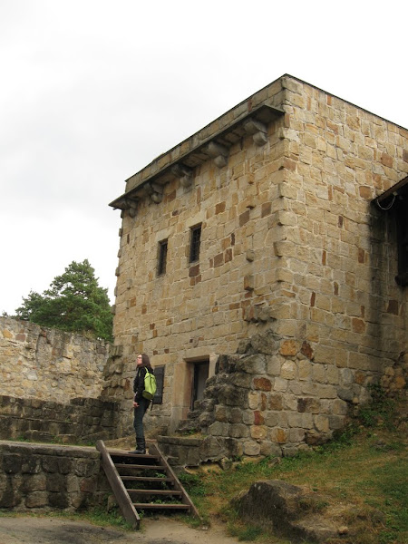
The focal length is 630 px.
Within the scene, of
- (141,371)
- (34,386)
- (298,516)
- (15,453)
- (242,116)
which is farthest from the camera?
(34,386)

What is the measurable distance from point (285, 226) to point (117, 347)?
5.60 m

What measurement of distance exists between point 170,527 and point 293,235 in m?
4.87

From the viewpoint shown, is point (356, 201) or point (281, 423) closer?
point (281, 423)

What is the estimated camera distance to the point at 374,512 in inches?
250

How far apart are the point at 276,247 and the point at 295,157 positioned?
164cm

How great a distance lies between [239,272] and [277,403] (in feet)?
7.90

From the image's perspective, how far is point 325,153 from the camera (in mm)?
10898

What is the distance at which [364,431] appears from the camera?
32.1 ft

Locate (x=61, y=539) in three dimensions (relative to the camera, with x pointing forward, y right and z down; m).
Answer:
(6.30, -1.42, 2.66)

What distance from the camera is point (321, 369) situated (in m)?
9.95

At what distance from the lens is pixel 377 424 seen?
9805mm

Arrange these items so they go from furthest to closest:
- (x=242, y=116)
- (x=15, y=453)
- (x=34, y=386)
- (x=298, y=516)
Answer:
(x=34, y=386) > (x=242, y=116) > (x=15, y=453) > (x=298, y=516)

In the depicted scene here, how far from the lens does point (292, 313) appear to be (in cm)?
971

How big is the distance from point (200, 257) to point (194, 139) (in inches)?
100

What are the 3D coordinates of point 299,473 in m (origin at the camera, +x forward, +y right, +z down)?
(8.28, 1.25, 2.64)

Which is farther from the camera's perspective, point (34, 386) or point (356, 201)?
point (34, 386)

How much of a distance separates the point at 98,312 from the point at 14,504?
25384mm

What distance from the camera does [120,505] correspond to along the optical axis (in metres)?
7.47

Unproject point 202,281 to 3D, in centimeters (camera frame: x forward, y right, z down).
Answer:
(1161, -2, 17)

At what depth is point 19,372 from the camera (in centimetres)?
1591

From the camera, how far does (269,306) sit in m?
9.79

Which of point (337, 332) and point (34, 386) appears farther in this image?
point (34, 386)
